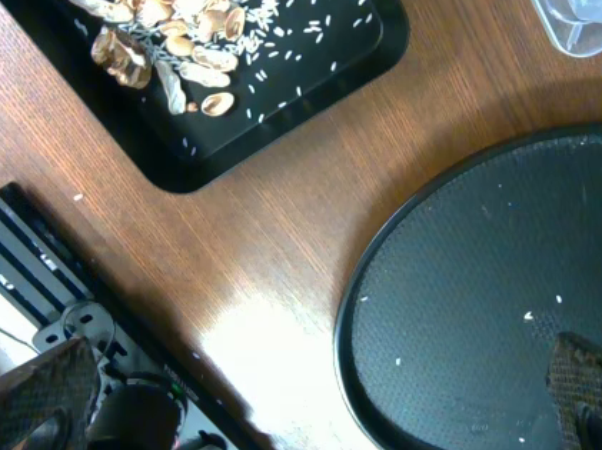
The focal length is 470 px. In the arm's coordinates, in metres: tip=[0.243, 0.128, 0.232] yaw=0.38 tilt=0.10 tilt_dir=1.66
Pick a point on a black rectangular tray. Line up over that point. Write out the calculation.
Black rectangular tray: pixel (185, 147)
Going straight down, the gripper lands at: (319, 120)
Gap right in the picture ≈ -0.095 m
Gap up in the picture ≈ -0.019 m
Picture right, in the arm's axes = (cos(yaw), sin(yaw)) = (cos(0.38), sin(0.38)) = (0.929, 0.371)
Picture up, in the arm's axes = (-sin(yaw), cos(yaw)) = (-0.371, 0.929)
Move = gap right * picture right + gap up * picture up = -0.095 * (0.929, 0.371) + (-0.019) * (-0.371, 0.929) = (-0.081, -0.053) m
Goal = tip + move = (0.243, 0.128) + (-0.081, -0.053) = (0.162, 0.075) m
Length of the move = sqrt((-0.081)^2 + (-0.053)^2) = 0.097 m
Lined up before the move (within 0.02 m)? 0.097 >= 0.02, so no
